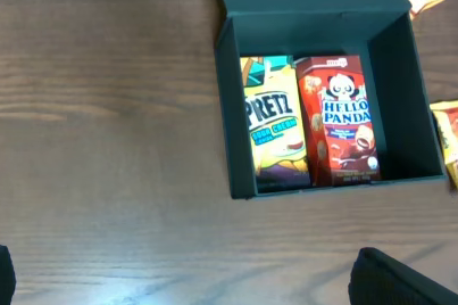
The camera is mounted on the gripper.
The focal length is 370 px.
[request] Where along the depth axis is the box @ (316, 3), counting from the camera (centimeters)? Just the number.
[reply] 38.4
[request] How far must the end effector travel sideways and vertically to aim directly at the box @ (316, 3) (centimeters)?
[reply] right by 14.4 and up by 2.7
